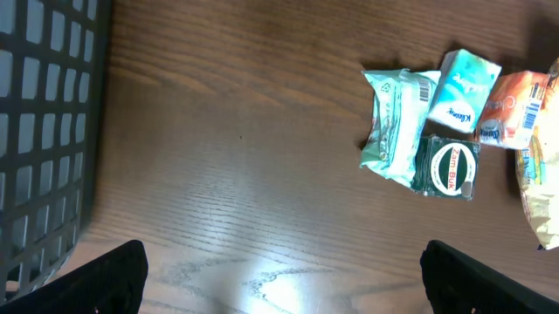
Which direction along the image's vertical axis must the gripper shift to point at the teal packet at <404, 88>?
1) down
2) up
2
How far is the orange packet at <513, 105> from the end of the gripper fingers?
1) 556 mm
2) 303 mm
3) 1022 mm
2
Would a 100 mm advance of the TCP along its approach vector fall short of the teal packet at <404, 88>?
1) No
2) Yes
2
Does the teal packet at <404, 88> lie on the left-hand or right-hand side of the gripper?
1) right
2) left
1
